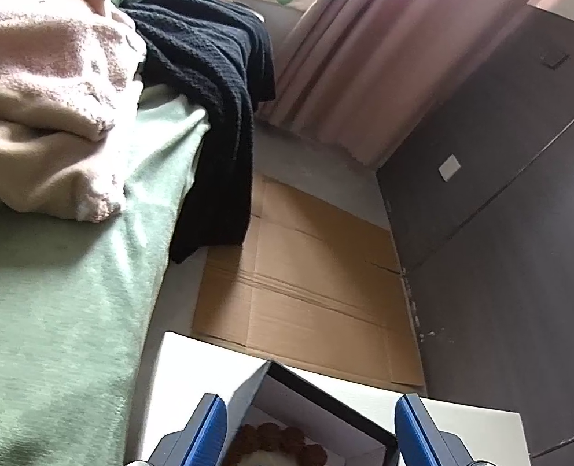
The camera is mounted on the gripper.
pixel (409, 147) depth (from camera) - 153 cm
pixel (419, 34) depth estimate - 119 cm
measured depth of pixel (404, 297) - 117 cm
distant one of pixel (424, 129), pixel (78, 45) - Pixel (424, 129)
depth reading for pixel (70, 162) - 24 cm
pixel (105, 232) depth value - 26 cm
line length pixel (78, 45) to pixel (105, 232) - 18 cm
